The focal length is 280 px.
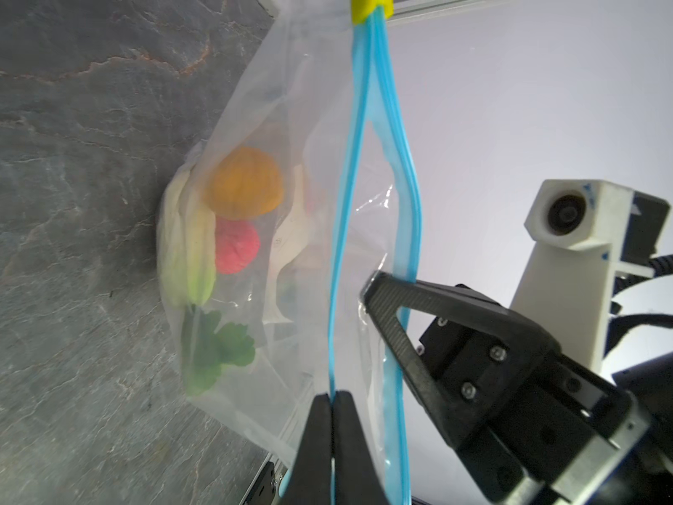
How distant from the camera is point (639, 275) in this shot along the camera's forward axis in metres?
0.140

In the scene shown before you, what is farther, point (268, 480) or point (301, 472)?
point (268, 480)

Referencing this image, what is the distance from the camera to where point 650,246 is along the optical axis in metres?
0.135

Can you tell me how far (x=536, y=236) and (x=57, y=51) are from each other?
33.0cm

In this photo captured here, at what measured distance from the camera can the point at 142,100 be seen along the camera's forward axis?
0.830 feet

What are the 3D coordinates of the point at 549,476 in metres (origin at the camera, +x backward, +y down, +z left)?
(-0.114, 0.081, -0.082)

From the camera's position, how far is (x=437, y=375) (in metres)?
0.152

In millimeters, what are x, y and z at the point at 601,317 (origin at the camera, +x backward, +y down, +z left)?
(-134, 28, -121)

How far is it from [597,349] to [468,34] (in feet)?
1.789

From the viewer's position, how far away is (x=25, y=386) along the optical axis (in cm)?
18.2

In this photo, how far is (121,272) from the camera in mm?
240

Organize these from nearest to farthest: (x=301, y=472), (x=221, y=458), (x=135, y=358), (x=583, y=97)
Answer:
1. (x=301, y=472)
2. (x=135, y=358)
3. (x=221, y=458)
4. (x=583, y=97)

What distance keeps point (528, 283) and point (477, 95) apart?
0.461 meters

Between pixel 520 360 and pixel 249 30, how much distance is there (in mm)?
496

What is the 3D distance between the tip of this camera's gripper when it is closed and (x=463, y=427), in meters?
0.076

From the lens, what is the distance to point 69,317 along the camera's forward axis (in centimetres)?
20.4

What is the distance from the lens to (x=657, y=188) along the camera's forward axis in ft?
1.555

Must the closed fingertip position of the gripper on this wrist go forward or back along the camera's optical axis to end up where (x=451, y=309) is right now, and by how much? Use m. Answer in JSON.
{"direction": "forward", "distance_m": 0.037}

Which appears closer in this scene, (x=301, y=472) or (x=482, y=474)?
(x=301, y=472)

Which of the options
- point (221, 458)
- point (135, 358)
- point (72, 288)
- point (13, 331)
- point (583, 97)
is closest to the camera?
point (13, 331)

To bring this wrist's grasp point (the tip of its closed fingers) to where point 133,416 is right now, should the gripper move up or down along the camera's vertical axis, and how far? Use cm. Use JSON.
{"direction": "down", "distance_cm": 9.1}

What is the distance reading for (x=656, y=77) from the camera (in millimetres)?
446

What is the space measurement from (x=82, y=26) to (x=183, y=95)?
0.097 meters

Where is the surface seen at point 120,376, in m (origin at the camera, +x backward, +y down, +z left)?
(-0.243, 0.101, 0.190)

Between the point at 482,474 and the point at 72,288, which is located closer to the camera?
the point at 482,474

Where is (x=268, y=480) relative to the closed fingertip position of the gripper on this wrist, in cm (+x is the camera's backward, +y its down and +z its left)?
(-40.1, 32.2, 11.5)

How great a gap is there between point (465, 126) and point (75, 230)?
1.880ft
